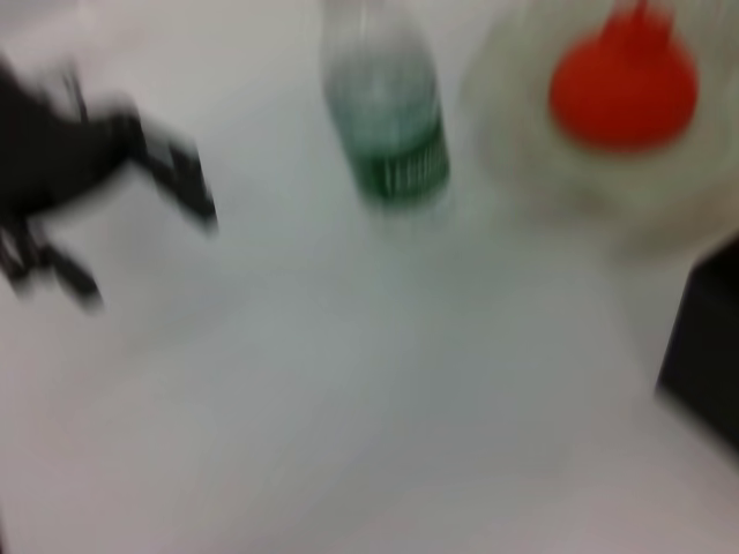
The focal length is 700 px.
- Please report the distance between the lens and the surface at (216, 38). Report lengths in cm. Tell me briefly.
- About 67.1 centimetres.
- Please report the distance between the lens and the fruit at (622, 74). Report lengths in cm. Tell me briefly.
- About 41.5 centimetres.
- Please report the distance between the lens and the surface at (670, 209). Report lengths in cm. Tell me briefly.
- About 41.7 centimetres.
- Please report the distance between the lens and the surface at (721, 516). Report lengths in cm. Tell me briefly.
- About 31.2 centimetres.
